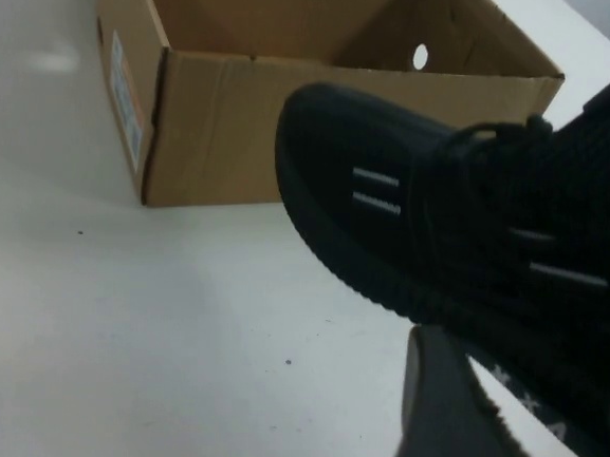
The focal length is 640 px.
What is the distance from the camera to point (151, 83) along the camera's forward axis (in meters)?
0.388

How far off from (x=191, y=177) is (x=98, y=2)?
20.0 cm

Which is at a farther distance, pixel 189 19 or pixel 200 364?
pixel 189 19

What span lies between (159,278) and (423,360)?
333 millimetres

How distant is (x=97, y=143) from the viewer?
48.1 cm

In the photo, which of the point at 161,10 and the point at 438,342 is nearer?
the point at 438,342

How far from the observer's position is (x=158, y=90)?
14.99 inches

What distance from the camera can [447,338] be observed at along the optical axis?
0.337ft

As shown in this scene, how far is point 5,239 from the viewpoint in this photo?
39.6 cm

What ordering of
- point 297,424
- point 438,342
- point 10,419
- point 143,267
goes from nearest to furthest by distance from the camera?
point 438,342
point 10,419
point 297,424
point 143,267

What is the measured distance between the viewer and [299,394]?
379 mm

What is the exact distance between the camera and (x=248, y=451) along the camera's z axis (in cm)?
34.4

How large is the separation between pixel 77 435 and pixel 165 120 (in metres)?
0.187

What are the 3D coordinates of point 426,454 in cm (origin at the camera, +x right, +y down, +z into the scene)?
(1.3, 2.4, 6.9)

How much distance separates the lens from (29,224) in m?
0.409

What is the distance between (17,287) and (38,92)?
0.638ft

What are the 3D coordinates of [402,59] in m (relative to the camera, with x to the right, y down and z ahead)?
(0.101, -0.176, 0.675)

